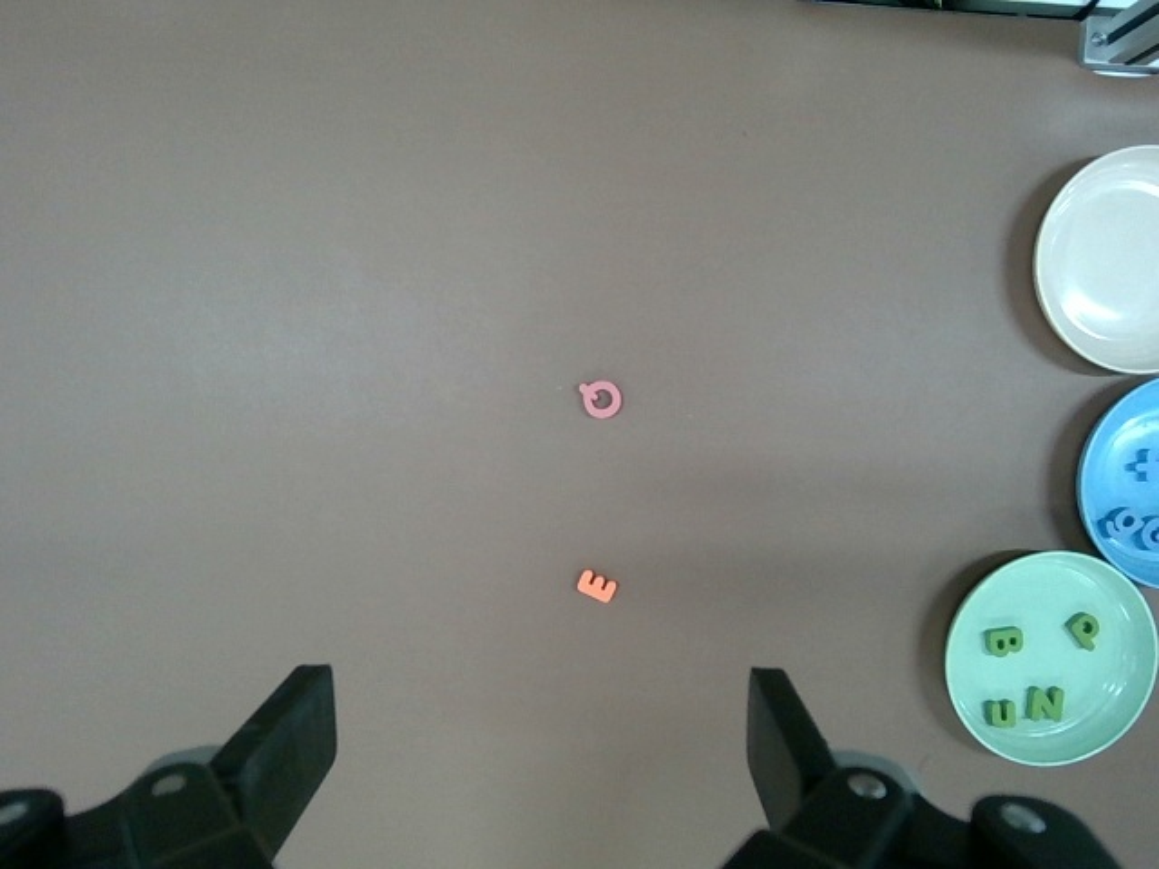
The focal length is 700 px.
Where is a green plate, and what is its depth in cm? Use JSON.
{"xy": [1112, 697], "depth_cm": 64.8}
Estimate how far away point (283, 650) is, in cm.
62.4
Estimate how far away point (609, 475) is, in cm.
62.9
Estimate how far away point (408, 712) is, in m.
0.633
